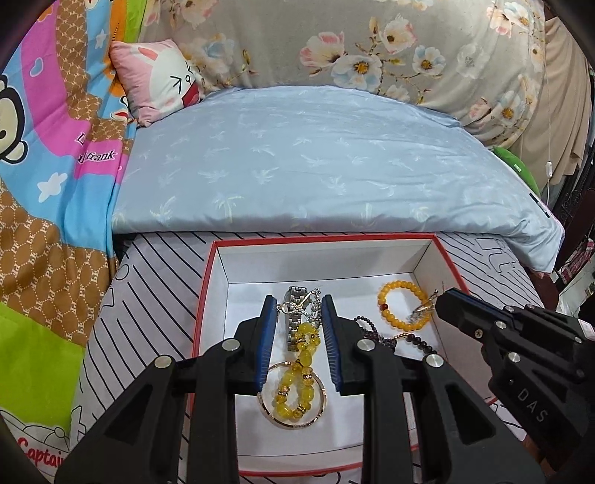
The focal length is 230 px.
Along the viewing direction, how far away is the red-rimmed white box at [219, 283]? Answer in mm. A rough figure will do. approx. 203 mm
What distance separates the thin silver earring at [424, 309] from the camera? Answer in mm. A rough figure will do. approx. 220 mm
Let me know the depth of the silver watch at [296, 320]. Answer in mm. A rough figure will do. approx. 196 mm
Tell me the depth offset from point [154, 363] to the pink bunny cushion at [160, 78]. Answer in mm. A rough figure will do. approx. 431 mm
Depth estimate for point [173, 292], please. Answer in mm. A rough figure will do. approx. 222 mm
Is the light blue pillow at [316, 164] in excess of 300 mm from the lens? yep
Find the distance between point [429, 121] and the camera. Answer in mm. A rough figure will do. approx. 769 mm
quick check: point [160, 190] or point [272, 430] closer to cam? point [272, 430]
